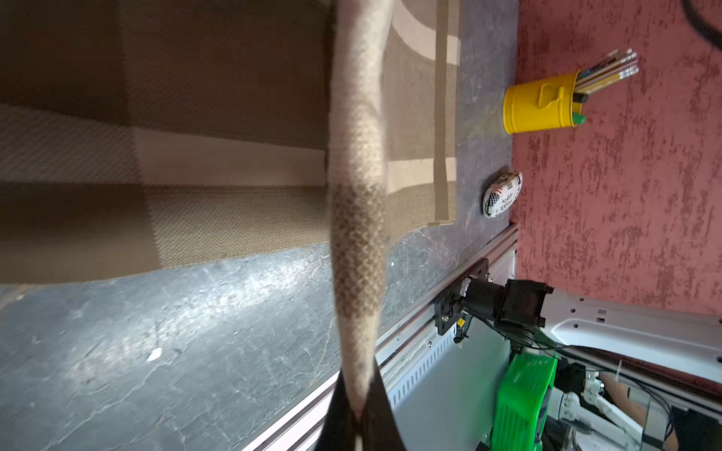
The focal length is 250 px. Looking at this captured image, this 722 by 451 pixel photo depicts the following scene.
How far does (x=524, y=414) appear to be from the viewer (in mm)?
628

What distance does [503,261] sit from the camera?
0.64 meters

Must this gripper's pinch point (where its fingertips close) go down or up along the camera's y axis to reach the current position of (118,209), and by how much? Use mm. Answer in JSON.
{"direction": "up", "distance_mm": 58}

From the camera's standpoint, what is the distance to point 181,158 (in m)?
0.17

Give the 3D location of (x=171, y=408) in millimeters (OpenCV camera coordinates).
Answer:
(-138, 128, 186)

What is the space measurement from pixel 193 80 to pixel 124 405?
0.679ft

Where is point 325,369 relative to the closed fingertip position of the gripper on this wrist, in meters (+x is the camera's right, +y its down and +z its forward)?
(-0.037, 0.102, 0.186)

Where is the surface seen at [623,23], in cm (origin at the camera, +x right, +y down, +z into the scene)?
(49.4, -34.9, 47.0)

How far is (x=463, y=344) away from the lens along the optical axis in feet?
1.73

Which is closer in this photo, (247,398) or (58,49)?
(58,49)

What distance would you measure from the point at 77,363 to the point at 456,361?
55.1cm

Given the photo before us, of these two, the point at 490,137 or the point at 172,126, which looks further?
the point at 490,137

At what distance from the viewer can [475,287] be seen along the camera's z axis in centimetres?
45.9

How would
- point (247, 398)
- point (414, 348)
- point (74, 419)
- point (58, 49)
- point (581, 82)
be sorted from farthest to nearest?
point (581, 82)
point (414, 348)
point (247, 398)
point (74, 419)
point (58, 49)

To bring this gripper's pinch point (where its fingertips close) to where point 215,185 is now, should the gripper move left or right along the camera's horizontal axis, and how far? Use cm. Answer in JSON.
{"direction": "left", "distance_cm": 10.4}

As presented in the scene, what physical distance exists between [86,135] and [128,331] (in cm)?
11.4

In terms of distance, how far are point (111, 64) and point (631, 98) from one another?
75.7 cm

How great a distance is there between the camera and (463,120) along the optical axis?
42.7 cm

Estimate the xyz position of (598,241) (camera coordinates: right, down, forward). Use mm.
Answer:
(543, 39, 572)

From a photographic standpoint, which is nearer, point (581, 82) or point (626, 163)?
point (581, 82)

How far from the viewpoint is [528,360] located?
743 millimetres

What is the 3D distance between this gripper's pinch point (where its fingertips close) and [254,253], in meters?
0.15

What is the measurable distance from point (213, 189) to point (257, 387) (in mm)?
171

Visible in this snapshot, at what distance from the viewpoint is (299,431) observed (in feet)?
0.88

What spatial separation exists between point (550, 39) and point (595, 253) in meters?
0.46

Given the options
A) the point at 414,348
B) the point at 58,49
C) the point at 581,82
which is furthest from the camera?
the point at 581,82

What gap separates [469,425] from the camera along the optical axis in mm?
607
